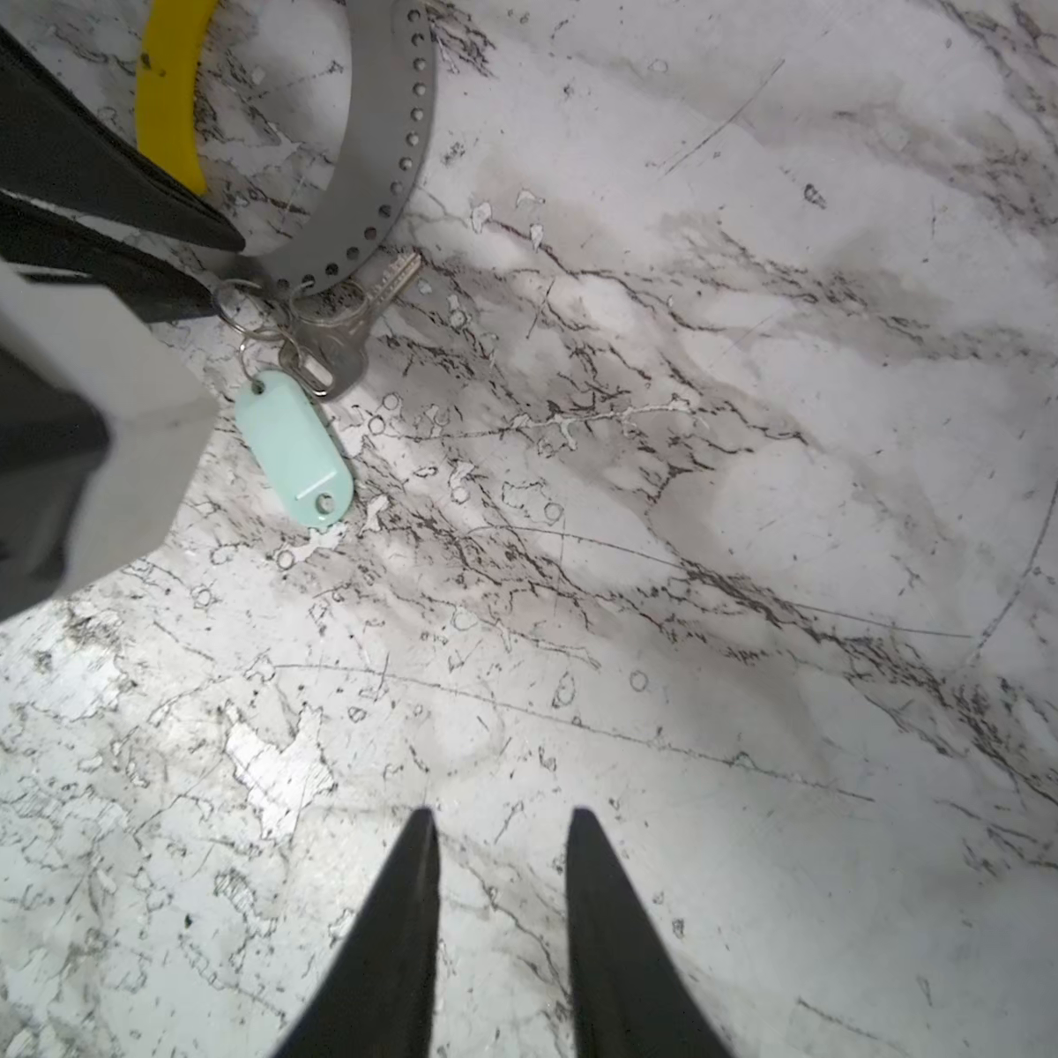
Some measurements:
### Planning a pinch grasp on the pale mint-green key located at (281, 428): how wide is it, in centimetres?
2 centimetres.

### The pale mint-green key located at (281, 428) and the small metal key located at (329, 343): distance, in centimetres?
3 centimetres.

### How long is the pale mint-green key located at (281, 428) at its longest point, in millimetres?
49 millimetres.

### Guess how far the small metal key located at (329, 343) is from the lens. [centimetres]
19 centimetres.

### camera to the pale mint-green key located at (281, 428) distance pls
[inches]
7 inches.

